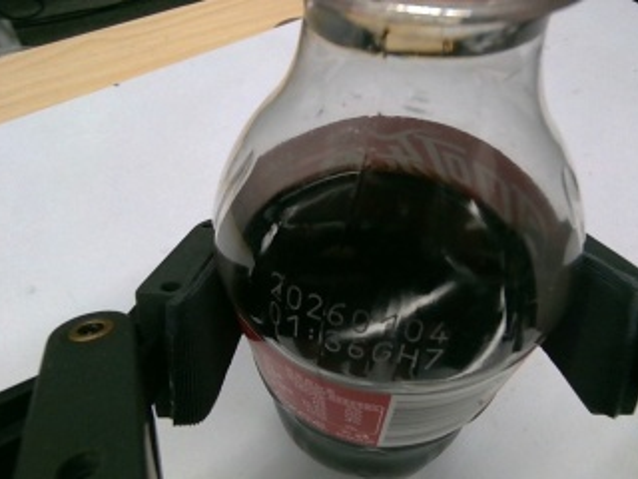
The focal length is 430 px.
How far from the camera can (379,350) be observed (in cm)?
6.8

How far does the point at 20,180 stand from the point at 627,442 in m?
0.283

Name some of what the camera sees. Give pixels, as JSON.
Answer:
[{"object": "clear cola bottle", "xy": [399, 260]}]

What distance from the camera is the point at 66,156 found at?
0.226 metres

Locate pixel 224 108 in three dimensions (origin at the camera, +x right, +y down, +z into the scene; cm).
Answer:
(-5.3, -7.4, 24.9)

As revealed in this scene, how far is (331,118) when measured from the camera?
0.070m

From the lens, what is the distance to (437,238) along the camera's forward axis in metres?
0.066

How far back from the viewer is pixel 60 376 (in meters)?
0.064

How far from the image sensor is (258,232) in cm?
7.5

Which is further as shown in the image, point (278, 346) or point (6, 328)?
point (6, 328)

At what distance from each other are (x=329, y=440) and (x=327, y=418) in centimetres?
1.5

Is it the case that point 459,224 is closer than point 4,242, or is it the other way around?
point 459,224

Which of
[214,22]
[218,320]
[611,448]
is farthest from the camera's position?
[214,22]

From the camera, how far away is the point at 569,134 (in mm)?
247

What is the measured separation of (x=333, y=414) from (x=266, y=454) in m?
0.083

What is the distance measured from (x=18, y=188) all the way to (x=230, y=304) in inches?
6.85

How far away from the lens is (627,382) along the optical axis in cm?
7.4

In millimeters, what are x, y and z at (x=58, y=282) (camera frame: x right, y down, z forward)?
(-106, 18, 185)
